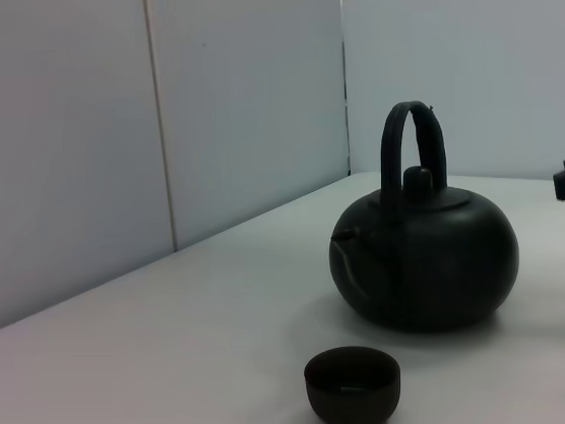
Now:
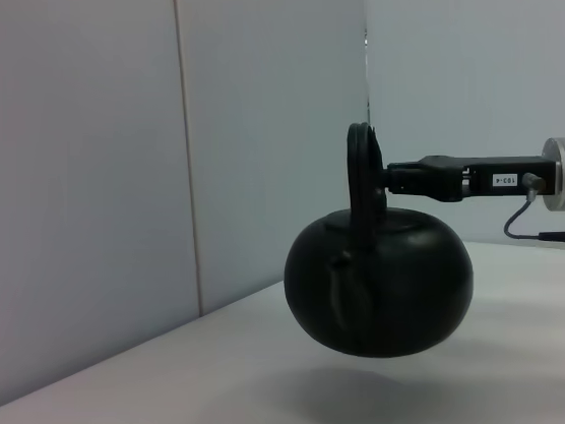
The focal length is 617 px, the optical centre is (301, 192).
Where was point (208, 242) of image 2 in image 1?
[181, 177]
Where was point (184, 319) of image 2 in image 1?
[159, 254]
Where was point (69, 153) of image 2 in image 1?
[29, 84]
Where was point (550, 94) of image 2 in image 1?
[526, 20]
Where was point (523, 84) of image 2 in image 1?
[499, 11]
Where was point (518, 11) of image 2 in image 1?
out of view
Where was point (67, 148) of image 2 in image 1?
[27, 79]
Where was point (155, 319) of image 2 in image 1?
[130, 254]
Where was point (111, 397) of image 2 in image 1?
[86, 329]
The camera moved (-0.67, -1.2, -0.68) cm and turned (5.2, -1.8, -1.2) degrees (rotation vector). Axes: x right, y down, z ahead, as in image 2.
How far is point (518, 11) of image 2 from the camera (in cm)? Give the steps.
In image 1: out of view, so can't triangulate
Depth ~ 81.1 cm
